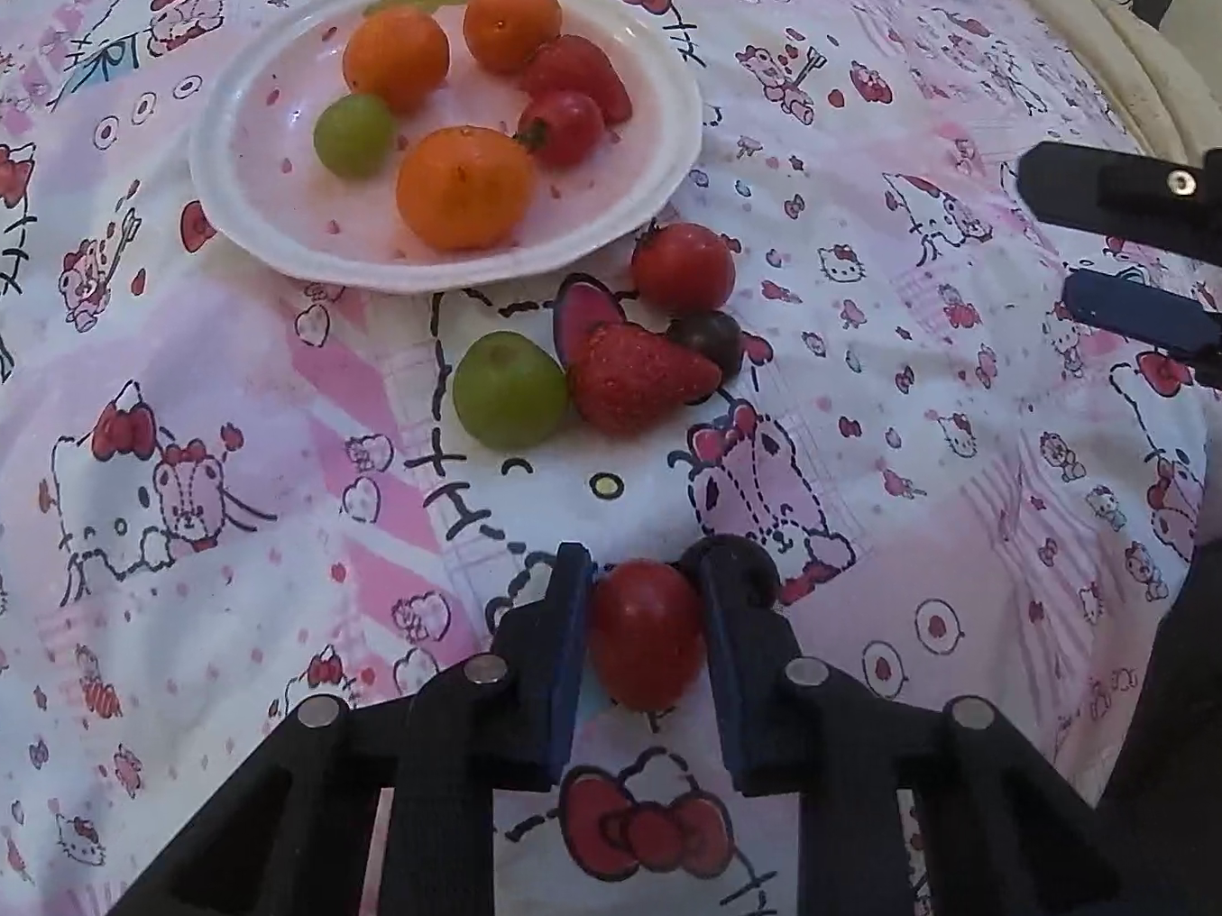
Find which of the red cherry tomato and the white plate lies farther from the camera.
The white plate.
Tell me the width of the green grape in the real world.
32 mm.
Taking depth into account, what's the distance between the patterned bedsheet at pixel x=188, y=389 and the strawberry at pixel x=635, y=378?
131 mm.
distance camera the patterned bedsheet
120 mm.
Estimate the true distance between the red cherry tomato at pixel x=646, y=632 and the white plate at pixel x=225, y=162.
202 mm.
